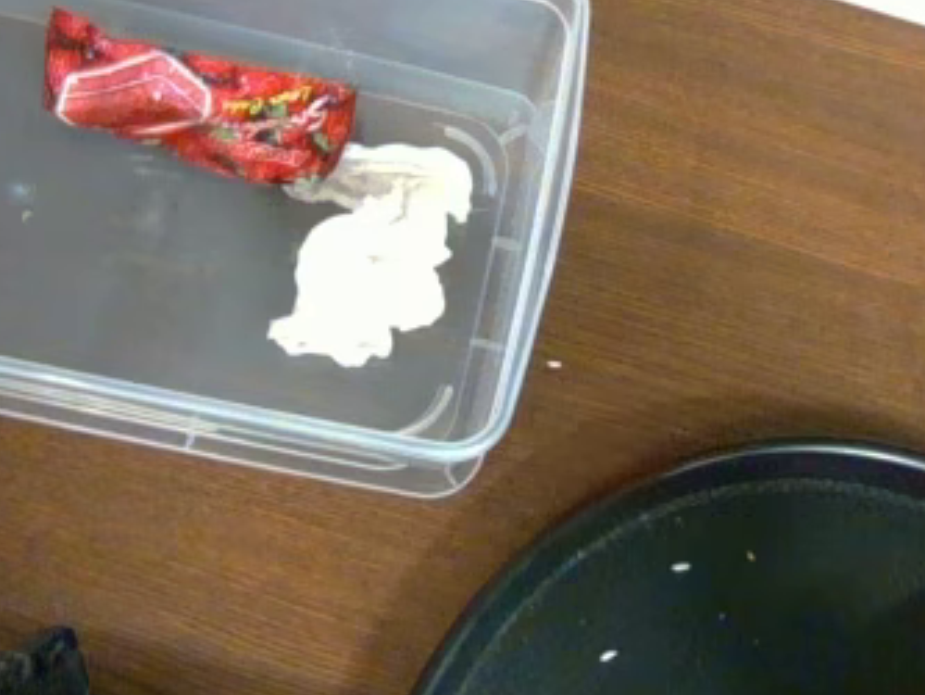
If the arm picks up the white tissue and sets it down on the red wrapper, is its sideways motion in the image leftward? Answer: yes
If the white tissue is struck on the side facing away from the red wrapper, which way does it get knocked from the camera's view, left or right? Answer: left
